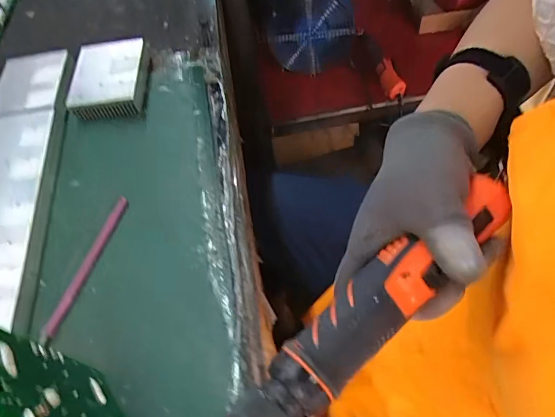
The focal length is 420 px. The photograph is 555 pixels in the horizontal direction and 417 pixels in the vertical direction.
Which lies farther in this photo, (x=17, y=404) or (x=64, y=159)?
(x=64, y=159)

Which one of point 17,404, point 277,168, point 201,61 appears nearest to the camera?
point 17,404

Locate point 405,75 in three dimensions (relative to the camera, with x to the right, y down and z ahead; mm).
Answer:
(353, -364, 1200)

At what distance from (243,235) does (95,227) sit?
0.531 ft

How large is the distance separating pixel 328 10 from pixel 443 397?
2.836 ft

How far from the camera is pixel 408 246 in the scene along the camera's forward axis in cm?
25.5

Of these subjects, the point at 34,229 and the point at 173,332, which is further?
the point at 34,229

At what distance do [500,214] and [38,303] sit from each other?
41.8 cm

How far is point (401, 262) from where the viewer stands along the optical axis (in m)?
0.25

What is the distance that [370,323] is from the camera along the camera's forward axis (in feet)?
0.77

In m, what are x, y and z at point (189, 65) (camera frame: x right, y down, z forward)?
(-0.115, -0.186, 0.574)

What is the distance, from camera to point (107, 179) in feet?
1.58

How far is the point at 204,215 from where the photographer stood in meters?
0.45

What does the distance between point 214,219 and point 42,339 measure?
0.20 metres

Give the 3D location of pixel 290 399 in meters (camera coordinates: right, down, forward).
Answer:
(0.007, 0.101, 0.215)

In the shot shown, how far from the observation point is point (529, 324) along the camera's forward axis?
0.23 m

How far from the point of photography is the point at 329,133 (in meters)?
1.30

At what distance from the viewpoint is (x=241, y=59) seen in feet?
3.40

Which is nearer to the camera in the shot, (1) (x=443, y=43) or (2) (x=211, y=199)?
(2) (x=211, y=199)

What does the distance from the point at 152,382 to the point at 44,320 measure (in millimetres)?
128

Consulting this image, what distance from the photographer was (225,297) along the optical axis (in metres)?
0.39

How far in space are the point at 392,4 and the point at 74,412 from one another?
1163mm

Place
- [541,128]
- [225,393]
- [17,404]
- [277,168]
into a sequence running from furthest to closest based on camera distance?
[277,168]
[225,393]
[541,128]
[17,404]
